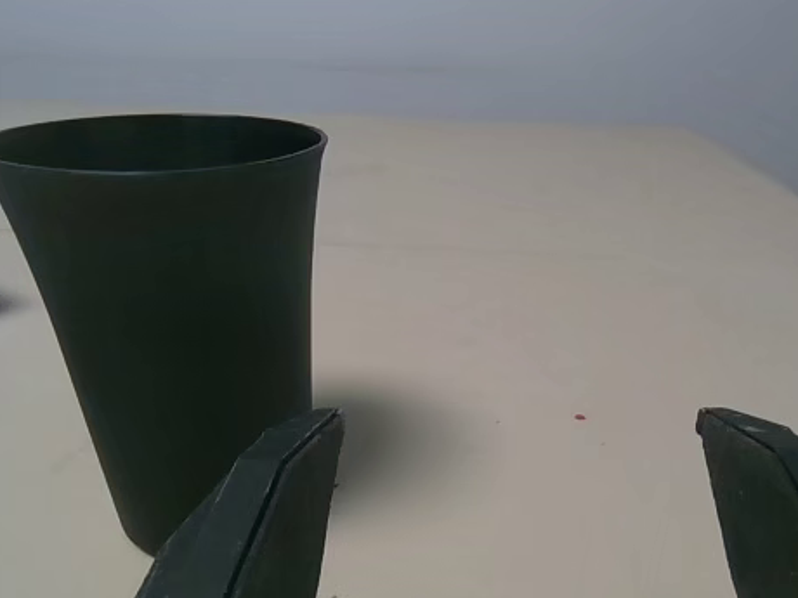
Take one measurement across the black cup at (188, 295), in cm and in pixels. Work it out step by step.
Physical span ≈ 6.7 cm
Opposite edges: (61, 347), (312, 245)
Apparent span = sqrt((312 - 61)^2 + (347 - 245)^2) = 271 px
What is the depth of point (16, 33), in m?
1.335
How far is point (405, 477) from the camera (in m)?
0.236
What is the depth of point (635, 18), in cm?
124.2
